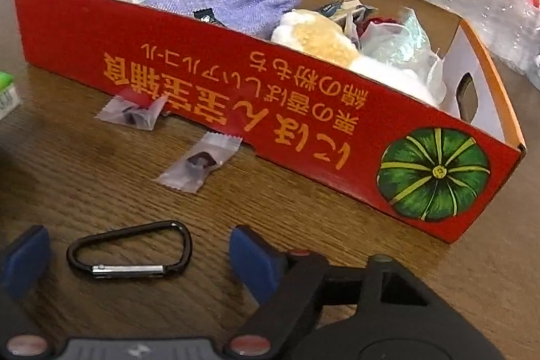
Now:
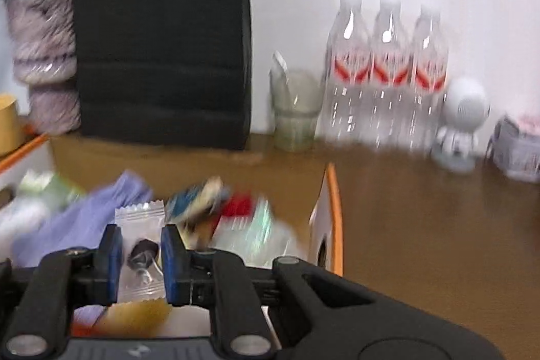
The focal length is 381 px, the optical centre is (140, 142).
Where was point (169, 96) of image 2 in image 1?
out of view
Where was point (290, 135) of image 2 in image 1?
hidden
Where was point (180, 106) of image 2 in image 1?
out of view
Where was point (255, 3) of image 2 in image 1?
out of view
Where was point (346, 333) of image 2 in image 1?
on the gripper
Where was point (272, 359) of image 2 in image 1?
on the gripper
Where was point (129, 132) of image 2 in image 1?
out of view
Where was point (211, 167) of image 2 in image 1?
out of view
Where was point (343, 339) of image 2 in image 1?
on the gripper
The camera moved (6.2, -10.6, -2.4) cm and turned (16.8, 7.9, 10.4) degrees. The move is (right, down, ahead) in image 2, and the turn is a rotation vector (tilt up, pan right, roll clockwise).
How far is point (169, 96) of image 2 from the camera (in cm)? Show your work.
Match in image 1: out of view, so can't triangulate
Estimated depth ≈ 53.1 cm
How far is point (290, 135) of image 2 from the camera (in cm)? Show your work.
Match in image 1: hidden, so can't triangulate
Estimated depth ≈ 53.2 cm
